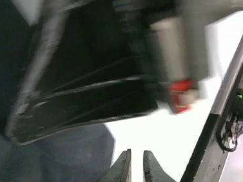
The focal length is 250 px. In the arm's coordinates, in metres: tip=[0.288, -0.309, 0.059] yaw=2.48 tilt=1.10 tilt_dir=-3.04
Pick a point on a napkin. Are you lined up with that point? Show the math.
Napkin: at (8, 157)
Where the gripper would land if lowered vertically: (78, 143)
Offset right in the picture ≈ -0.049 m
Offset up in the picture ≈ 0.004 m
Picture right, in the arm's axes = (cos(yaw), sin(yaw)) = (cos(2.48), sin(2.48)) = (-0.789, 0.614)
Picture up, in the arm's axes = (-sin(yaw), cos(yaw)) = (-0.614, -0.789)
Move = offset right × picture right + offset up × picture up = -0.049 × (-0.789, 0.614) + 0.004 × (-0.614, -0.789) = (0.036, -0.033) m
New position = tip + move = (0.288, -0.309) + (0.036, -0.033) = (0.324, -0.342) m
Length of the move = √(0.036² + (-0.033)²) = 0.049 m
Lined up (within 0.02 m)? 0.049 ≥ 0.02, so no
